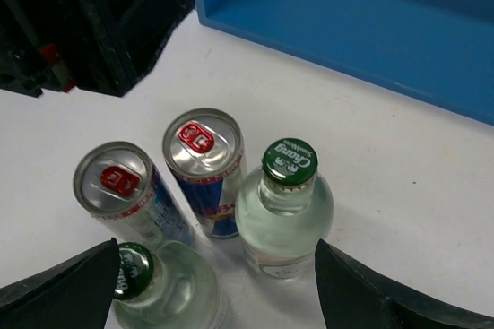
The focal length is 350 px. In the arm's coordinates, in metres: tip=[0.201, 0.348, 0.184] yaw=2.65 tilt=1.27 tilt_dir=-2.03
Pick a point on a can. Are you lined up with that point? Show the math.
Can: at (203, 146)
Spot straight below the gripper: (249, 305)
Error right in the image ~ -0.016 m
Error up in the image ~ 0.080 m
Image right, in the arm's axes = (cos(yaw), sin(yaw)) = (cos(2.65), sin(2.65)) = (-0.882, 0.472)
Image up, in the arm's axes = (-sin(yaw), cos(yaw)) = (-0.472, -0.882)
Move = error right * image right + error up * image up = -0.016 * (-0.882, 0.472) + 0.080 * (-0.472, -0.882) = (-0.024, -0.078) m
Goal = tip + move = (0.201, 0.348) + (-0.024, -0.078) = (0.177, 0.270) m
Length of the move = sqrt((-0.024)**2 + (-0.078)**2) = 0.082 m
Lined up (within 0.02 m)? 0.082 >= 0.02, so no
